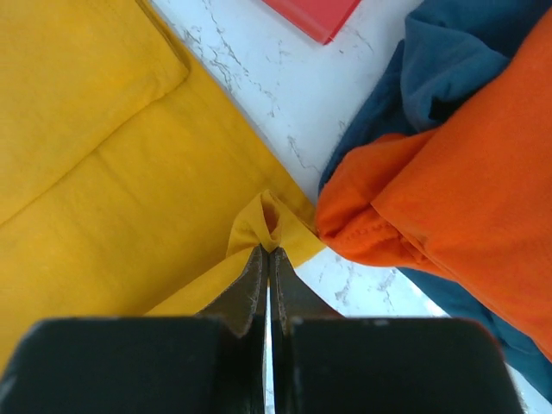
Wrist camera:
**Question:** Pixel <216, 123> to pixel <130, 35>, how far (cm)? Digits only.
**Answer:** 7.2

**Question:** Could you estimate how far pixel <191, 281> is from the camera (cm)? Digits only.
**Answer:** 21.6

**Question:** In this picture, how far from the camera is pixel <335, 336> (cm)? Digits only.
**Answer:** 3.3

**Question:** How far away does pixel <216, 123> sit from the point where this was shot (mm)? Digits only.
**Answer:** 202

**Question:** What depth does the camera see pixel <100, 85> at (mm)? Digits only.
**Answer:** 203

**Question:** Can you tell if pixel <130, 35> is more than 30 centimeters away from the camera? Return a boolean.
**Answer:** false

